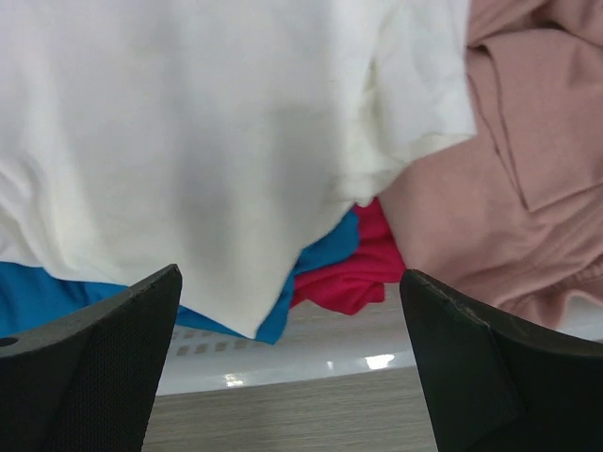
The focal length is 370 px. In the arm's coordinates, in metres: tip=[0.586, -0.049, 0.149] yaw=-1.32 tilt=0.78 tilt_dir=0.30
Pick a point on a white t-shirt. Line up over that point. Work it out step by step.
White t-shirt: at (187, 141)
Going straight down, the gripper lands at: (296, 265)
Offset right in the picture ≈ -0.045 m
Offset up in the picture ≈ 0.054 m
Picture right, in the arm's axes = (cos(yaw), sin(yaw)) = (cos(-1.32), sin(-1.32)) = (0.248, -0.969)
Picture up, in the arm's axes = (-sin(yaw), cos(yaw)) = (0.969, 0.248)
Move = offset right × picture right + offset up × picture up = -0.045 × (0.248, -0.969) + 0.054 × (0.969, 0.248) = (0.041, 0.057) m
New position = tip + move = (0.586, -0.049) + (0.041, 0.057) = (0.627, 0.008) m
Distance to move = √(0.041² + 0.057²) = 0.070 m
Lined up to begin with (within 0.02 m)? 0.070 ≥ 0.02, so no
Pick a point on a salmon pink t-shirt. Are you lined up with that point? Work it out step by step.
Salmon pink t-shirt: at (528, 187)
Going straight down, the gripper lands at: (296, 265)
Offset right in the picture ≈ 0.108 m
Offset up in the picture ≈ 0.035 m
Picture right, in the arm's axes = (cos(yaw), sin(yaw)) = (cos(-1.32), sin(-1.32)) = (0.248, -0.969)
Picture up, in the arm's axes = (-sin(yaw), cos(yaw)) = (0.969, 0.248)
Move = offset right × picture right + offset up × picture up = 0.108 × (0.248, -0.969) + 0.035 × (0.969, 0.248) = (0.061, -0.096) m
New position = tip + move = (0.586, -0.049) + (0.061, -0.096) = (0.647, -0.145) m
Distance to move = √(0.061² + (-0.096)²) = 0.114 m
Lined up (within 0.02 m)? 0.114 ≥ 0.02, so no
